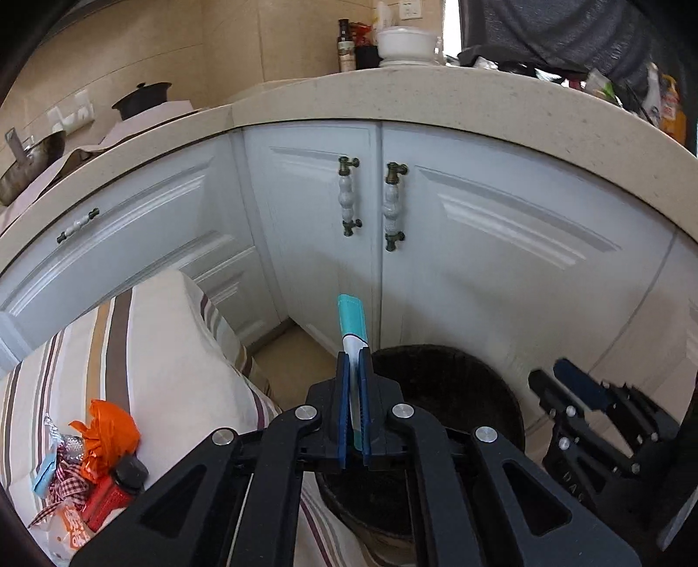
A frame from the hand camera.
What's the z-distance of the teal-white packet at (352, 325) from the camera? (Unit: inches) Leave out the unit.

5.6

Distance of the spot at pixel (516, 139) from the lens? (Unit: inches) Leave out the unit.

6.2

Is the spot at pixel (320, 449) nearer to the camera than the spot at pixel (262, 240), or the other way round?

spot at pixel (320, 449)

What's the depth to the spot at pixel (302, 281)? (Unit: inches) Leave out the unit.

26.0

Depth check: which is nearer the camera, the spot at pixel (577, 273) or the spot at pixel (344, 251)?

spot at pixel (577, 273)

